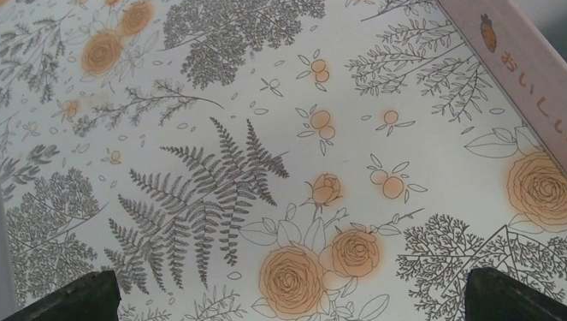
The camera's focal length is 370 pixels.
**Question:** Okay, the spot at pixel (135, 269) versus the spot at pixel (327, 255): which one's closer to the camera?
**Answer:** spot at pixel (327, 255)

**Question:** Distance of the spot at pixel (417, 228) from the lens? [millimeters] Leave out the unit.
**Answer:** 202

**Question:** Say whether the spot at pixel (333, 0) sits closer to the lens than the spot at pixel (559, 7) does. Return a boolean.
**Answer:** false

**Question:** From the camera, how far is the spot at pixel (361, 57)? [millimeters] Leave out the unit.
**Answer:** 234

**Question:** Distance, the spot at pixel (327, 255) to the spot at pixel (333, 0)? [millimeters] Leave out the unit.
**Answer:** 167

